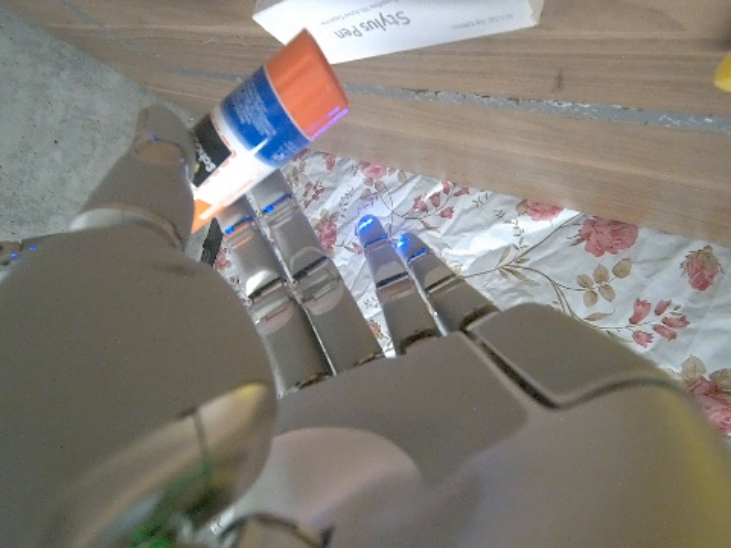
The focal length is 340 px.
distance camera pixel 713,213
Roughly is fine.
roughly 33 centimetres
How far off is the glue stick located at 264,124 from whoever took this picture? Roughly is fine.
roughly 11 centimetres
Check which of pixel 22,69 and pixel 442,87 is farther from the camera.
pixel 22,69
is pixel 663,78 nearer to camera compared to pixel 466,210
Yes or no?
yes
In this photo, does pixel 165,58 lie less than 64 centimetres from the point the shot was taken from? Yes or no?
yes
